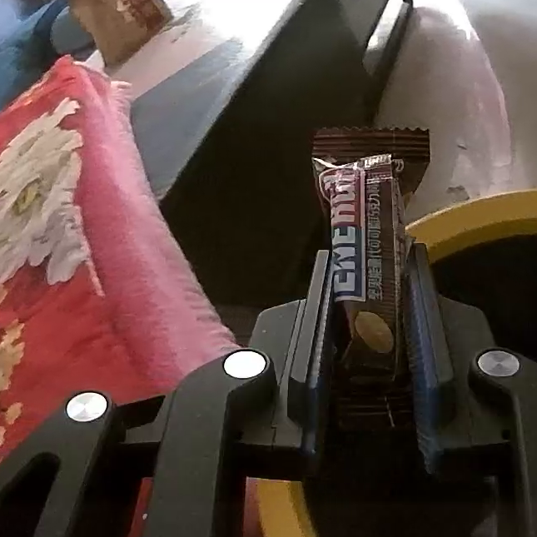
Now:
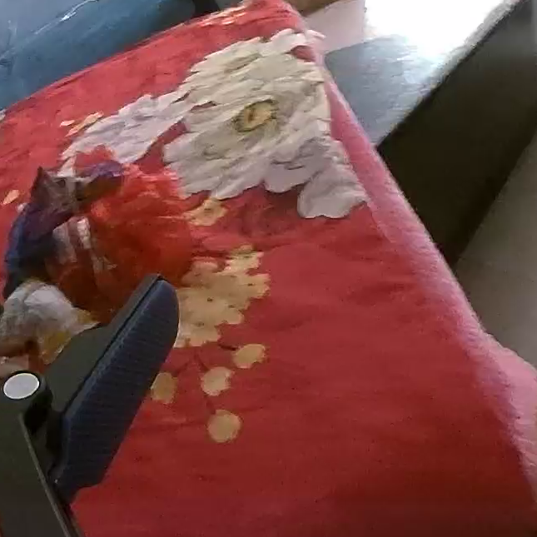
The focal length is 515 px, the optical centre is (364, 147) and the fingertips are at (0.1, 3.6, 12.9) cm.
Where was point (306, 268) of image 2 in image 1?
[46, 331]
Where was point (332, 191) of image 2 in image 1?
[65, 257]
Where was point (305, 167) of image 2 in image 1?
[50, 239]
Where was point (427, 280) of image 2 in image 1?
[129, 323]
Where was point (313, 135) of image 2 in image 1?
[56, 207]
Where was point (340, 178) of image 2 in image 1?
[70, 243]
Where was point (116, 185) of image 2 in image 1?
out of view
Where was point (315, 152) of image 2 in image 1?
[56, 223]
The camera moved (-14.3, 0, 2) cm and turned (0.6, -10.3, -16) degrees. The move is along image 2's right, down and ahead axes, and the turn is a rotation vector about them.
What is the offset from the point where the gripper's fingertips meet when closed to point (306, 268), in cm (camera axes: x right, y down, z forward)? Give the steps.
Match in image 1: (46, 331)
Lens distortion: too large to triangulate
Estimated depth ~ 27.7 cm
Right of the camera ~ -3.2 cm
Down from the camera ~ 6.7 cm
Offset = (right, down, depth) - fingertips = (-3.2, 6.7, 27.7) - (0.1, 3.6, 12.9) = (-3.3, 3.1, 14.8) cm
Between the fingers? no
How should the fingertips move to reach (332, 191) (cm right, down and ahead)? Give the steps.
Match in image 1: (65, 257)
Lens distortion: too large to triangulate
Estimated depth ~ 32.3 cm
Right of the camera = (x - centre x) * depth / focal length = (332 - 364) * 32.3 / 515 = -2.0 cm
Down from the camera = (y - centre y) * depth / focal length = (191 - 147) * 32.3 / 515 = 2.8 cm
Offset = (right, down, depth) - fingertips = (-2.0, 2.8, 32.3) - (0.1, 3.6, 12.9) = (-2.1, -0.8, 19.4) cm
Between the fingers? no
